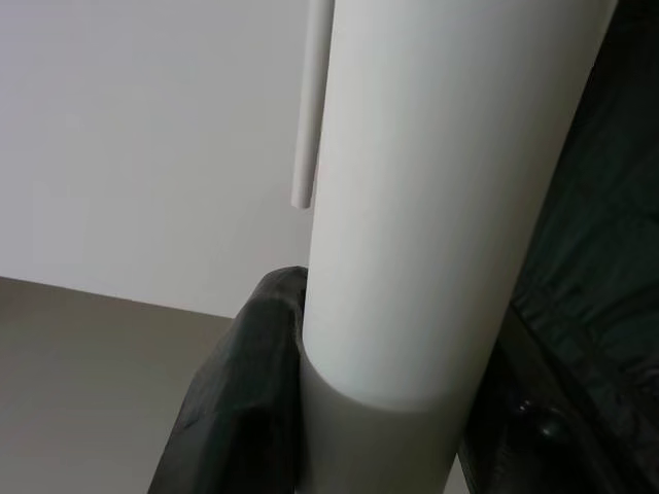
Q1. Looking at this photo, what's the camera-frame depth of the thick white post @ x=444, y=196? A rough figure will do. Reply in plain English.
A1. The thick white post @ x=444, y=196 sits 0.05 m from the camera.

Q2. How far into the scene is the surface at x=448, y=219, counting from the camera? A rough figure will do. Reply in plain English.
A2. The estimated depth of the surface at x=448, y=219 from the camera is 0.05 m.

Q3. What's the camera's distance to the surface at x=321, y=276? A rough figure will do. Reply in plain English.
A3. The surface at x=321, y=276 sits 0.06 m from the camera.

